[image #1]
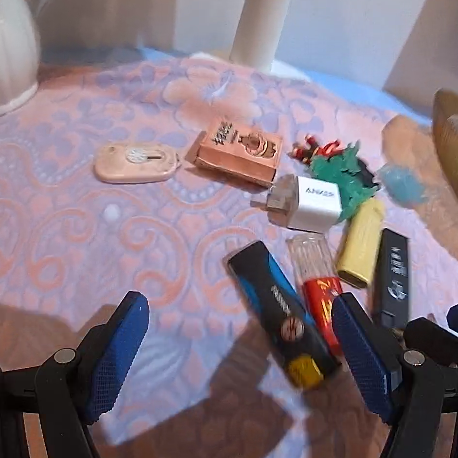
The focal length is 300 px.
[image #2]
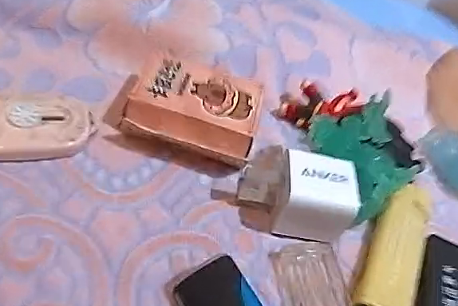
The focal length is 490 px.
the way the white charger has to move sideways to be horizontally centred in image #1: left.
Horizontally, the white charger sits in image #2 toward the right.
